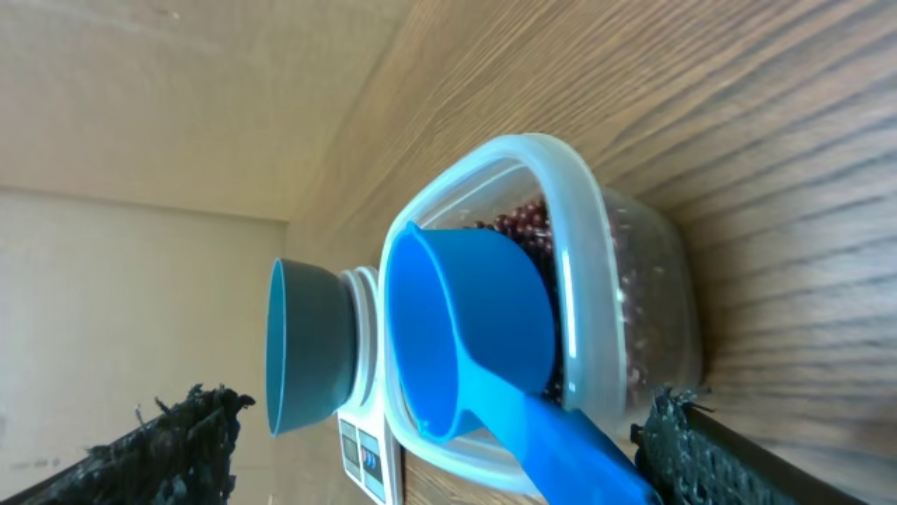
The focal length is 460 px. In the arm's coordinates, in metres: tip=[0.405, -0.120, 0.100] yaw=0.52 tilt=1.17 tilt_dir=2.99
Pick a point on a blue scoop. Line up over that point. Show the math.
Blue scoop: pixel (468, 309)
Going straight down, the gripper lands at: (577, 405)
Gap right in the image ≈ -0.045 m
Gap up in the image ≈ 0.026 m
Image right, in the arm's axes = (cos(yaw), sin(yaw)) = (cos(0.52), sin(0.52)) = (0.868, 0.497)
Image up, in the arm's axes = (-sin(yaw), cos(yaw)) = (-0.497, 0.868)
Move = gap right · image right + gap up · image up = -0.045 · (0.868, 0.497) + 0.026 · (-0.497, 0.868) = (-0.052, 0.000) m
Goal = tip + move = (0.405, -0.120) + (-0.052, 0.000) = (0.353, -0.120) m
Distance to move = √((-0.052)² + 0.000²) = 0.052 m
Already lined up (within 0.02 m)? 0.052 ≥ 0.02, so no
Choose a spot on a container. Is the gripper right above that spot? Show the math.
Container: pixel (512, 160)
Going straight down, the gripper lands at: (577, 405)
Gap right in the image ≈ -0.028 m
Gap up in the image ≈ 0.074 m
Image right, in the arm's axes = (cos(yaw), sin(yaw)) = (cos(0.52), sin(0.52)) = (0.868, 0.497)
Image up, in the arm's axes = (-sin(yaw), cos(yaw)) = (-0.497, 0.868)
Move = gap right · image right + gap up · image up = -0.028 · (0.868, 0.497) + 0.074 · (-0.497, 0.868) = (-0.061, 0.050) m
Goal = tip + move = (0.405, -0.120) + (-0.061, 0.050) = (0.344, -0.070) m
Distance to move = √((-0.061)² + 0.050²) = 0.079 m
Lined up (within 0.02 m)? 0.079 ≥ 0.02, so no
